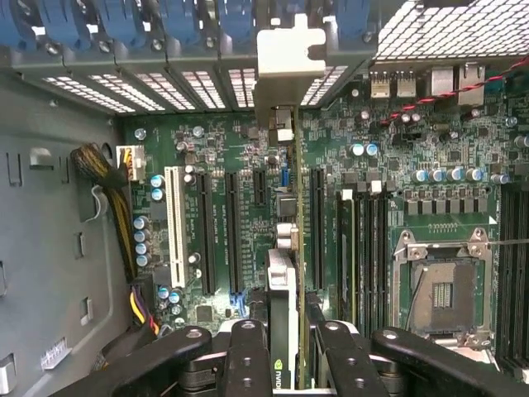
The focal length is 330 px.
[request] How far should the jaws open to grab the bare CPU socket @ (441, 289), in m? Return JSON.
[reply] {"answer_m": 0.08}
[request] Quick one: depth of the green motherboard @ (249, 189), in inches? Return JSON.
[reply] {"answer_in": 9}
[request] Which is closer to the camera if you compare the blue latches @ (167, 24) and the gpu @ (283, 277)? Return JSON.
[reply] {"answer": "blue latches"}
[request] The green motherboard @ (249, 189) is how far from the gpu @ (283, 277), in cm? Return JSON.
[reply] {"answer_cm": 11}
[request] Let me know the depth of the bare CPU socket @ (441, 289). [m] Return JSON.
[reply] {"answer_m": 0.25}
